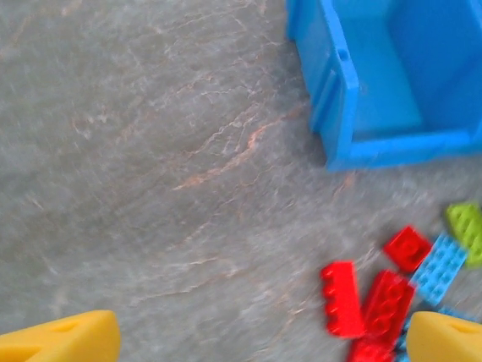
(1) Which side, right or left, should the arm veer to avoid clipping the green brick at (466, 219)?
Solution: left
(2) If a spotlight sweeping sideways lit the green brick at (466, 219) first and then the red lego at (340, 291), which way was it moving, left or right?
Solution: left
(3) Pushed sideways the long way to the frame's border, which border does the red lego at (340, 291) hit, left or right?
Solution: left
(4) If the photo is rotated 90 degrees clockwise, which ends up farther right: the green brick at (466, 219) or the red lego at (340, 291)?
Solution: the green brick
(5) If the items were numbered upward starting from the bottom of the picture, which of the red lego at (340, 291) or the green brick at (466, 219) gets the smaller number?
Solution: the red lego
